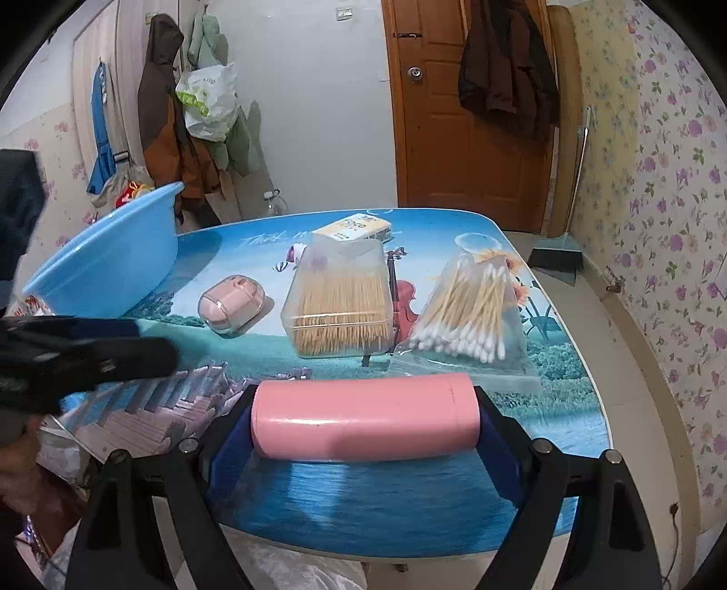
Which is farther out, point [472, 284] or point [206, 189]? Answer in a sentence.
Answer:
Measured from the camera, the farther of point [472, 284] and point [206, 189] is point [206, 189].
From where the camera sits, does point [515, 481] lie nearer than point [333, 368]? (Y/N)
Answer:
Y
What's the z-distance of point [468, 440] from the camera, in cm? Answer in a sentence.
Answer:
The camera's distance to point [468, 440] comes out to 8.9 centimeters.
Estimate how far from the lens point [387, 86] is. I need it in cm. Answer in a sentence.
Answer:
The camera is separated from point [387, 86] by 104.3 centimeters.
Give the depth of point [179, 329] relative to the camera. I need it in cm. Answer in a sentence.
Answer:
Point [179, 329] is at a depth of 18.9 centimeters.
